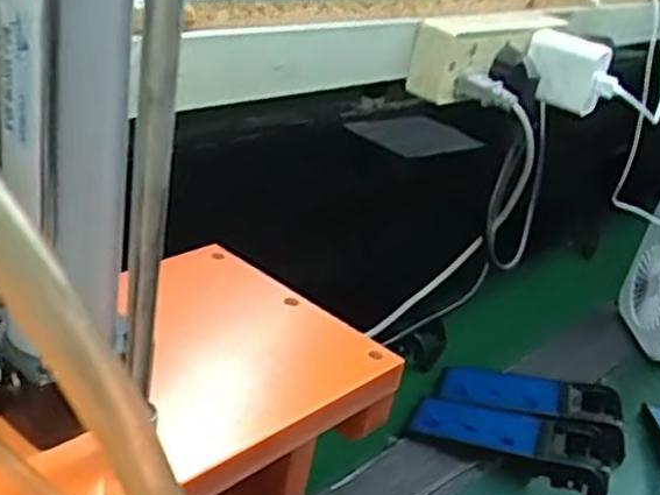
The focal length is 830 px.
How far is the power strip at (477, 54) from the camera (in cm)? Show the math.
Edge pixels: (415, 33), (566, 23)
Real size ≈ 11.6 cm
Size in pixels = √((566 - 415)² + (33 - 23)²) = 151 px
Distance from the camera = focal length · real size / size in pixels = 830 · 11.6 / 151 = 63.8 cm
